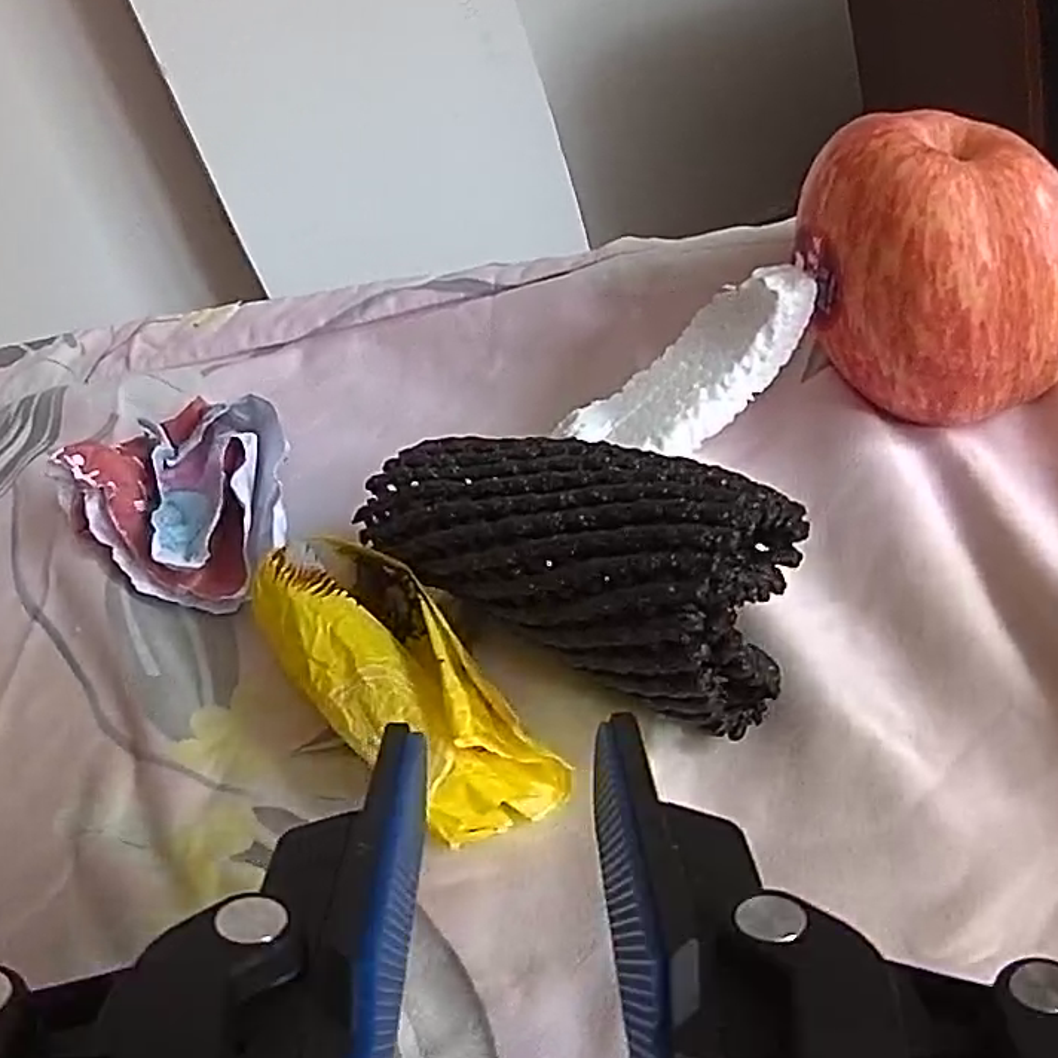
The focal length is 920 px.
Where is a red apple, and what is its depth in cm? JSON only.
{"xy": [944, 239], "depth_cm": 18.5}
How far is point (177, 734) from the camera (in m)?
0.223
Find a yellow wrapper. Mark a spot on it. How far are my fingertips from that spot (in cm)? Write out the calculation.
Where the fingertips would meet: pixel (517, 764), depth ≈ 12.9 cm
Yellow wrapper: pixel (489, 776), depth ≈ 17.4 cm
Ahead = object depth − fingertip depth = 17.4 − 12.9 = 4.5 cm
Right of the fingertips ≈ -0.5 cm
Down from the fingertips ≈ 1.5 cm
Total distance = √(ahead² + right² + down²) = √(4.5² + (-0.5)² + 1.5²) = 4.8 cm
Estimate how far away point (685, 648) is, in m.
0.156
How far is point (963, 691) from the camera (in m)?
0.168
